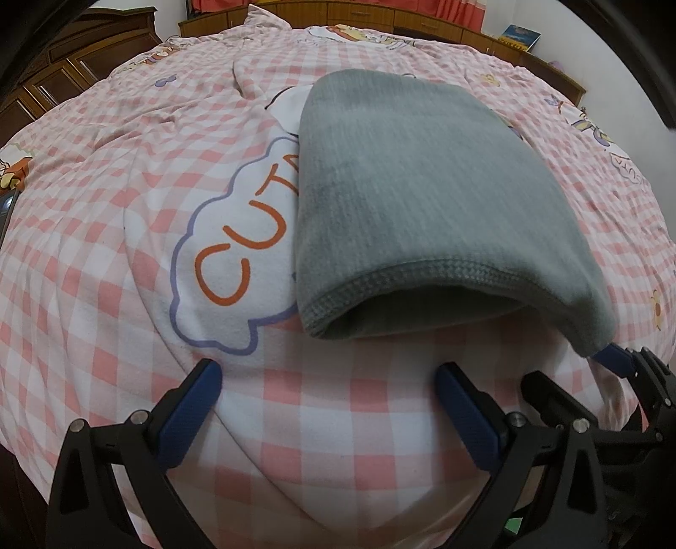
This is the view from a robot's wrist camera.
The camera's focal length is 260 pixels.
Is the spot at pixel <326, 247> less than 0.16 metres away from where the picture was taken? True or false?
True.
How far away does the spot at pixel <477, 325> sit from the point where this was shot (metres)? Use a full sentence.
The spot at pixel <477, 325> sits 0.105 metres from the camera.
camera to the spot at pixel <203, 248> distance pls
Answer in metres. Use a full sentence.
The range from the camera to the spot at pixel <203, 248> is 0.106 metres.
